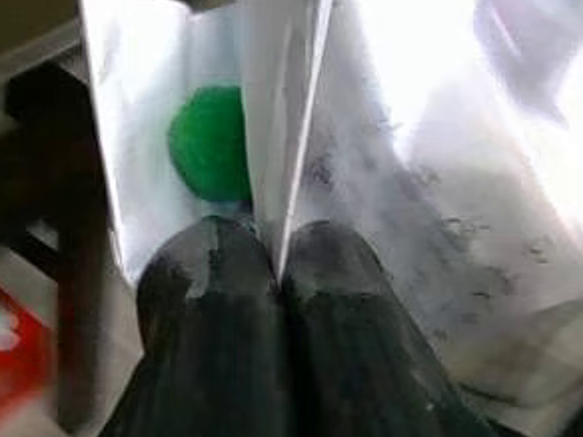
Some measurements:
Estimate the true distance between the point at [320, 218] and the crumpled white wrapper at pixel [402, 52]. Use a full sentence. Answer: The direct distance between the point at [320, 218] and the crumpled white wrapper at pixel [402, 52] works out to 2.5 centimetres.
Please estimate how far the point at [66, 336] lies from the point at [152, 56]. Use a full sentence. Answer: The point at [152, 56] lies at a distance from the point at [66, 336] of about 71.7 centimetres.
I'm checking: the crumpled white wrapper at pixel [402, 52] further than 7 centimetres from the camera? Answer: yes
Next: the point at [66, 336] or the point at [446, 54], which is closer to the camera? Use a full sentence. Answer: Of the point at [66, 336] and the point at [446, 54], nearest the camera position is the point at [446, 54].
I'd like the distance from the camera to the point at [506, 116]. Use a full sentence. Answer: The camera's distance to the point at [506, 116] comes out to 11.6 centimetres.
